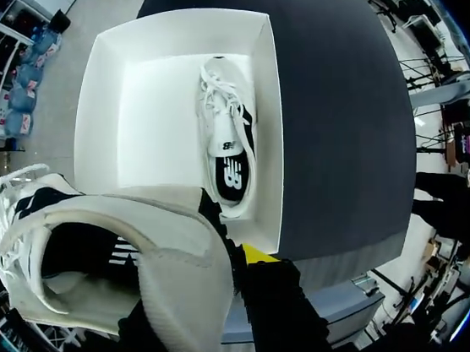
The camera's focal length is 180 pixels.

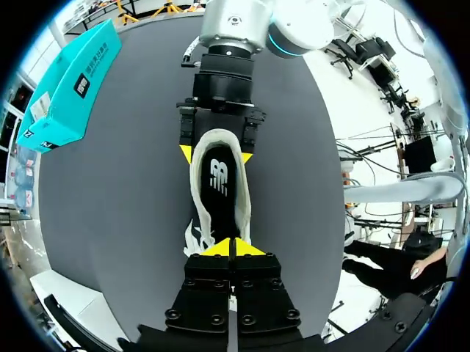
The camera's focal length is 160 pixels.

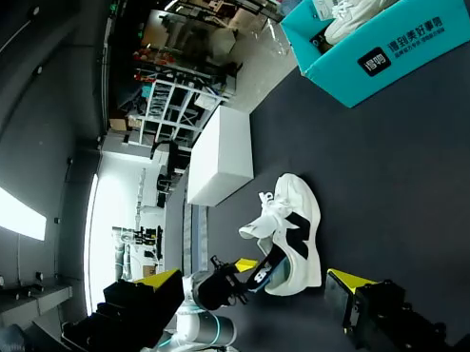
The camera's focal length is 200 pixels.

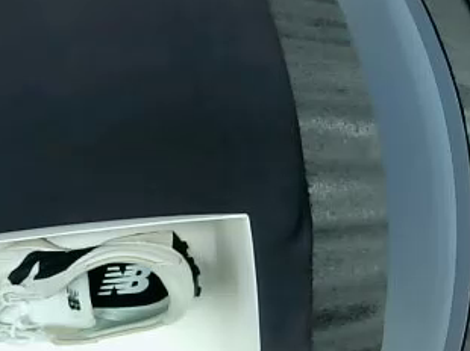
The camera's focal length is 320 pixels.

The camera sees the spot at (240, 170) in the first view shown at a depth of thirty-one centimetres.
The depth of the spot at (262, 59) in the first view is twenty-seven centimetres.
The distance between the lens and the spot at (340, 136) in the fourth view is forty centimetres.
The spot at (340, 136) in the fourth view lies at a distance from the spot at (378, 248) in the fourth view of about fifteen centimetres.
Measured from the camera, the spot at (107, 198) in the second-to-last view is four hundred six centimetres away.
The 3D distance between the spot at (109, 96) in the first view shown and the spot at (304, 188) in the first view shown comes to forty-six centimetres.
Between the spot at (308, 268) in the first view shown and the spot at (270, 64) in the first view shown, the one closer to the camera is the spot at (270, 64) in the first view shown.
